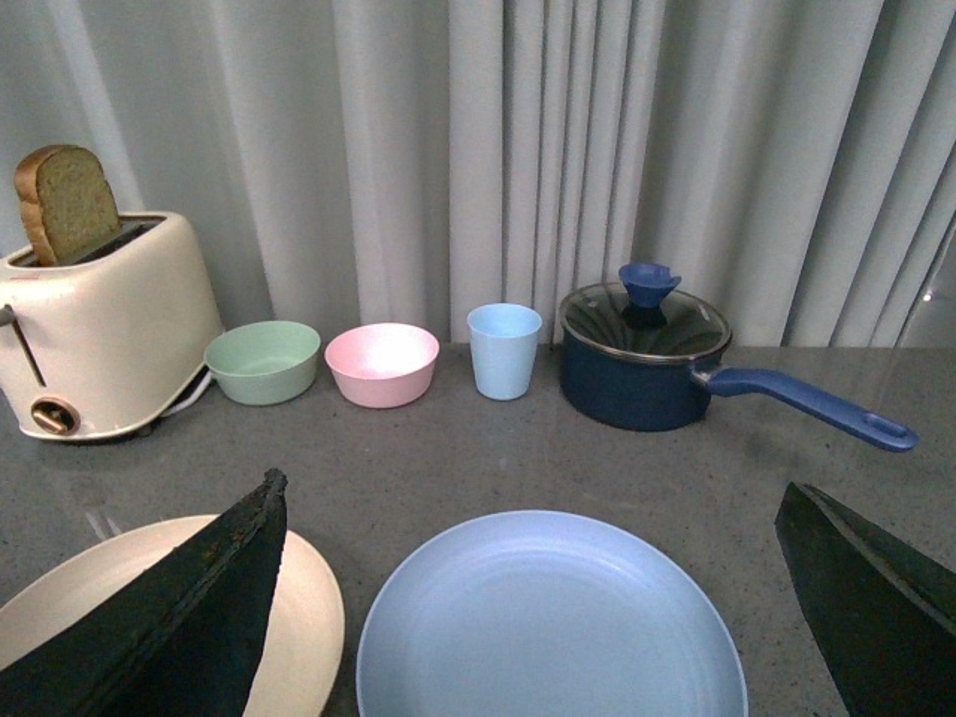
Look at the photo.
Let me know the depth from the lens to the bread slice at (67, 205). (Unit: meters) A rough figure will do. I'd estimate 0.54 meters.
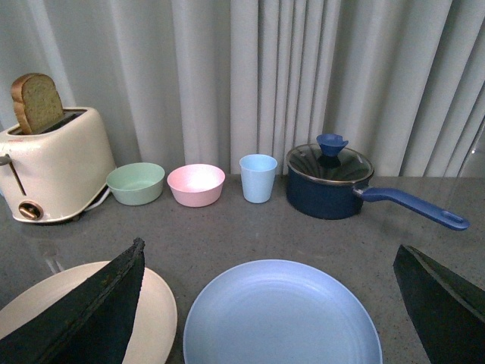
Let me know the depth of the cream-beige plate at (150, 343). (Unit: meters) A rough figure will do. I'd estimate 0.35 meters.
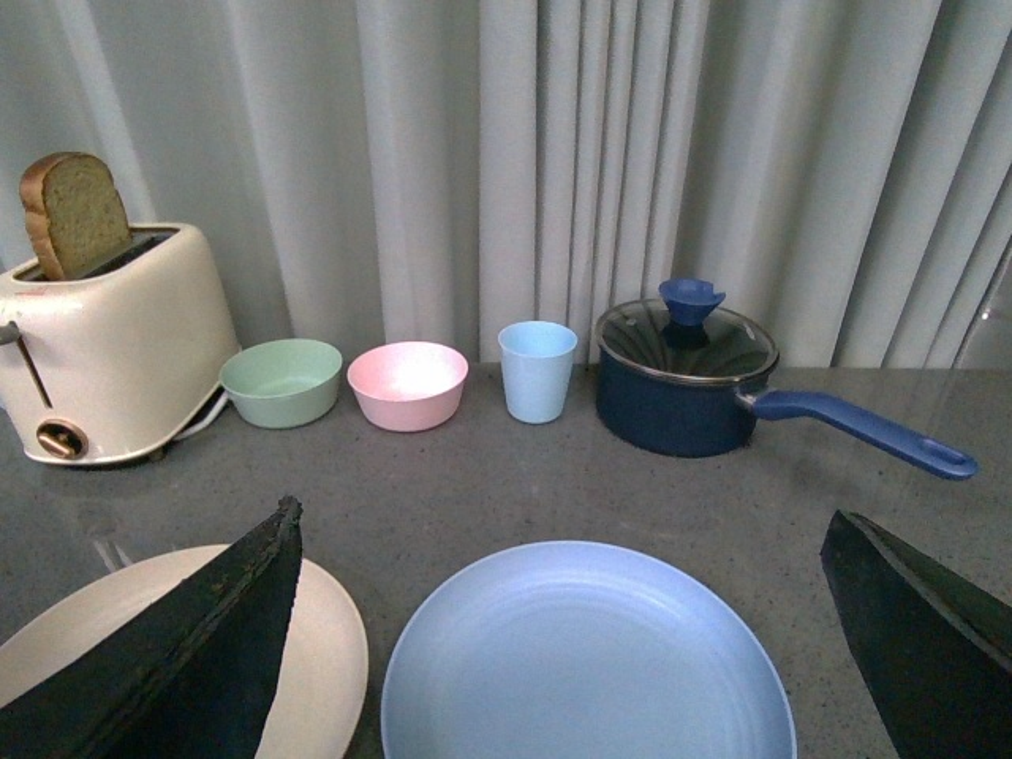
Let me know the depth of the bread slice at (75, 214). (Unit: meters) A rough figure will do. I'd estimate 0.54 meters.
